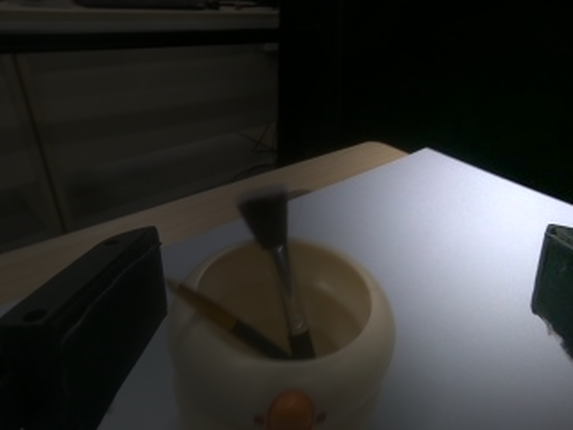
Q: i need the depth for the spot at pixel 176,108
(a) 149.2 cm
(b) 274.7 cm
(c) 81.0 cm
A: a
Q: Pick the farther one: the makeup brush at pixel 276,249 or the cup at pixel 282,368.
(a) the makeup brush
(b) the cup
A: a
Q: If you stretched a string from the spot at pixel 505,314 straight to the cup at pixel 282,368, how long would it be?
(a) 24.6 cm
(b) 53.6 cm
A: a
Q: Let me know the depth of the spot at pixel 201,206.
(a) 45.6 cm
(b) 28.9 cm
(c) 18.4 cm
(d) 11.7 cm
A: a
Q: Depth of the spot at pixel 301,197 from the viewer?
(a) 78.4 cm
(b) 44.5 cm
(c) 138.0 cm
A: b
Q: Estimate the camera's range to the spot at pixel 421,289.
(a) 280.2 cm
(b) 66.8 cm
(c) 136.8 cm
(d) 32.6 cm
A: d
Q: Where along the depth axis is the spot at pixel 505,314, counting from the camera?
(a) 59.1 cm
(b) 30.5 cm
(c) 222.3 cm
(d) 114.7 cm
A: b
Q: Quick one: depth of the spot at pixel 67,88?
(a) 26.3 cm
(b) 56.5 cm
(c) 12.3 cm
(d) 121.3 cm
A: d
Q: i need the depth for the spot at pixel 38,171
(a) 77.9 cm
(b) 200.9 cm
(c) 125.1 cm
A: c
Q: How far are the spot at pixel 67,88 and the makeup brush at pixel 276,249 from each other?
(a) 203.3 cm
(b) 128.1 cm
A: b
